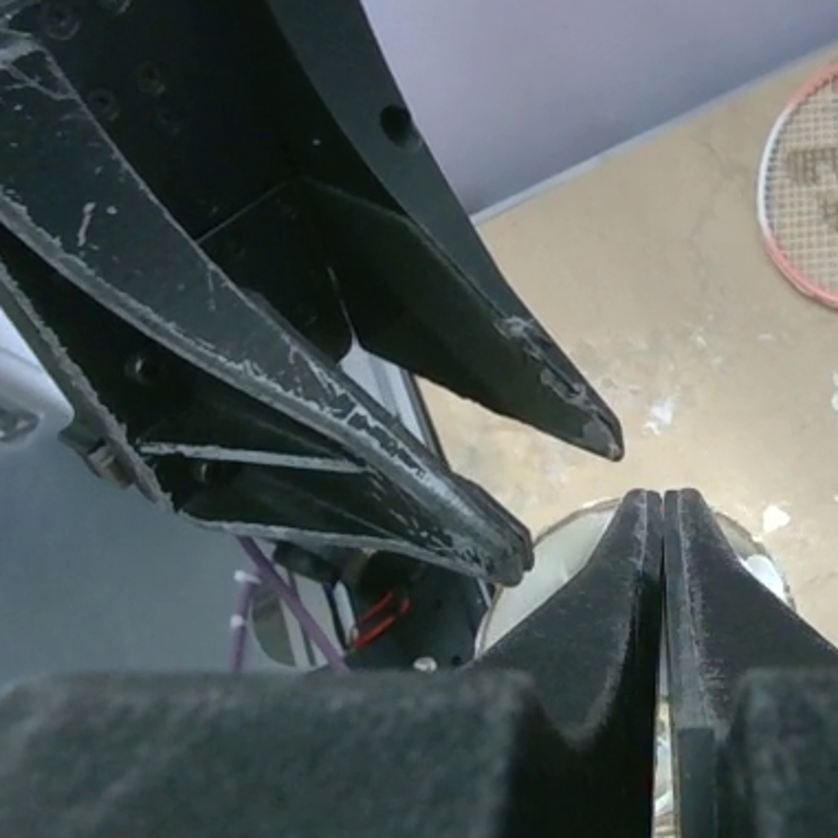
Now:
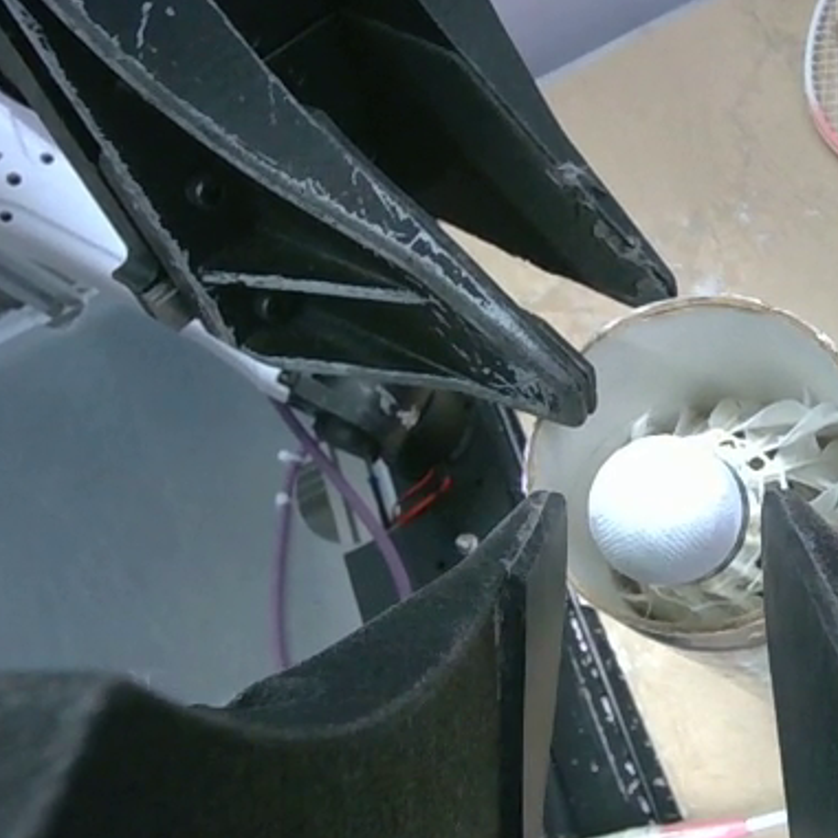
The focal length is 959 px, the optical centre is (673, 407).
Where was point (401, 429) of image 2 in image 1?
[360, 557]
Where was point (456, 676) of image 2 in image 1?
on the gripper
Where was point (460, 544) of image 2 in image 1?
[418, 667]
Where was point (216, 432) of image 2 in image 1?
[171, 551]
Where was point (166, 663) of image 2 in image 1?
hidden
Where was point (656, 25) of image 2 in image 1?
[615, 153]
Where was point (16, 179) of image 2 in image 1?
out of view
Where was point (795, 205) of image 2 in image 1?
[749, 329]
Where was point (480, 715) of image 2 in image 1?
on the gripper
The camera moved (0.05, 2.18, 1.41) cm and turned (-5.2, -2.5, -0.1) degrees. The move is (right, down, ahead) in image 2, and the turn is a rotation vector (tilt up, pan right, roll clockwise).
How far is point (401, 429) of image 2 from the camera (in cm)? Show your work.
Same point in image 1: (360, 557)
Lens distortion: small
Without the rotation = (360, 557) rotated by (5.2, 2.5, 0.1) degrees = (408, 467)
Shift in y = 467 - 429 = 38 px
Pixels from centre = 467 - 407 = 60 px
Depth = (focal length * move down - pixels from centre * move ahead) / shift = (959 * 2.18 - 60 * 1.41) / 38 = (2090.62 - 84.6) / 38 = 2006.02 / 38 = 52.8 cm
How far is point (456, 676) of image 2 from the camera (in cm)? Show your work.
Same point in image 1: it moves with the camera, so can't triangulate
Depth ~ 7.8 cm
